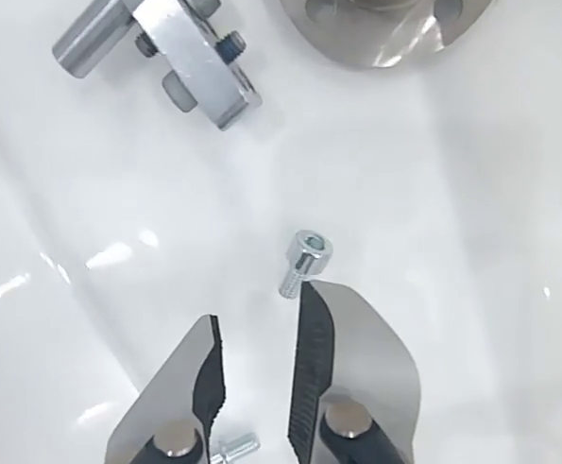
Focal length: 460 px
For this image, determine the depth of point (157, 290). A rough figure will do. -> 6 in
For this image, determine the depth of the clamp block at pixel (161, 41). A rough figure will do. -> 4 in
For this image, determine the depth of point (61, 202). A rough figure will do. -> 6 in
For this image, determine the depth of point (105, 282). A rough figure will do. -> 6 in
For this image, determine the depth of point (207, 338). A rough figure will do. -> 4 in
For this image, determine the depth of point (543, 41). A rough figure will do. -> 5 in
